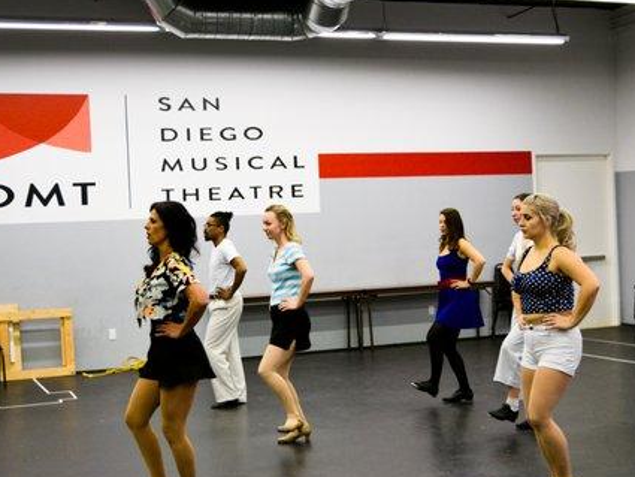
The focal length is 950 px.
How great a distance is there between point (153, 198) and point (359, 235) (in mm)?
2499

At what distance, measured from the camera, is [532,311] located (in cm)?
438

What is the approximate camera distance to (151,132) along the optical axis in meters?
10.7

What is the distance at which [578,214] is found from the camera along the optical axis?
12.4 meters

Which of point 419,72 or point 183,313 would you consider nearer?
point 183,313

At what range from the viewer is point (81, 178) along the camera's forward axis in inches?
413

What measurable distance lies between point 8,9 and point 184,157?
2429 millimetres

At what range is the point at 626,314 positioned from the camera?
12.4 m

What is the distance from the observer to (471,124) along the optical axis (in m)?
12.0

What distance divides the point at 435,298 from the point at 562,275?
24.4 feet

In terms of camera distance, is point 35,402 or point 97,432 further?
point 35,402

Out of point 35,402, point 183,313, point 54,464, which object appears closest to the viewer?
point 183,313

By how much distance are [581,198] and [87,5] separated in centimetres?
667

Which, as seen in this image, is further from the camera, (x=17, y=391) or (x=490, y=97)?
(x=490, y=97)

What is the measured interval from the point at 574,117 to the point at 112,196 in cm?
606

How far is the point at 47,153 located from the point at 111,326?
2010mm

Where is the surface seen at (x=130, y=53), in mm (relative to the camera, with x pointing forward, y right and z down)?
(10730, -2091, -2078)

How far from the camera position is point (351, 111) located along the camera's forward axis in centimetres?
1148

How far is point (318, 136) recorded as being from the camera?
1134 cm

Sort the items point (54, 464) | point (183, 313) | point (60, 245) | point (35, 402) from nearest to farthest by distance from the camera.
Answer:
point (183, 313) → point (54, 464) → point (35, 402) → point (60, 245)

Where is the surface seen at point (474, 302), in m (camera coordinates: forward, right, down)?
(7.10, 1.19, 0.49)

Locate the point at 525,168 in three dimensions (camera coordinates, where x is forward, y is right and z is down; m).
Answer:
(12.14, 2.69, -0.91)

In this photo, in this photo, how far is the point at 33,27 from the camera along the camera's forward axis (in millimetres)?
9711
